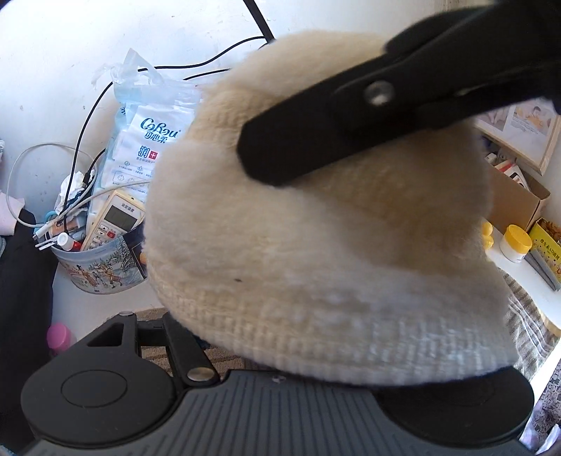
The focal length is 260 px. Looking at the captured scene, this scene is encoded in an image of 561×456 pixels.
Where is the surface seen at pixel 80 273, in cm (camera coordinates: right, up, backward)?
(-26.8, -5.5, -28.1)

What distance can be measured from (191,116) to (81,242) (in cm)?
22.8

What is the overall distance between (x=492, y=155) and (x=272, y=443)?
0.686m

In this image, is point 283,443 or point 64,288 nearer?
point 283,443

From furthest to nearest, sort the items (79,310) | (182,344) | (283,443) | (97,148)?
1. (97,148)
2. (79,310)
3. (182,344)
4. (283,443)

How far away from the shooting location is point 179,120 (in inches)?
10.33

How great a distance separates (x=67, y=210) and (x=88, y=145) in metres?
0.192

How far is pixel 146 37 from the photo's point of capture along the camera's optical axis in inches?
11.97

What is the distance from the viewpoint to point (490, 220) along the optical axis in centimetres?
44.3

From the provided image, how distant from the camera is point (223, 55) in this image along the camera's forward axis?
0.380 meters

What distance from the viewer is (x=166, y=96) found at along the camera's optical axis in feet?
0.806

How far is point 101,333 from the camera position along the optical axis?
0.236ft

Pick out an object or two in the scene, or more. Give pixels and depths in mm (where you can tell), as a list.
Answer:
- cream fleece cloth [316,246]
- tissue pack [140,140]: 255 mm

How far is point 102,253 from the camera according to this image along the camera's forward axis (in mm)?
271

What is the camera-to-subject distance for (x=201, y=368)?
0.205 ft

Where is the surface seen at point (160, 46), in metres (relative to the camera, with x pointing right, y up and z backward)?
(-0.197, 0.314, -0.326)

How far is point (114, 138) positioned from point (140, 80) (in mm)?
75

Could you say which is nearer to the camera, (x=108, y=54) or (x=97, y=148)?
(x=108, y=54)
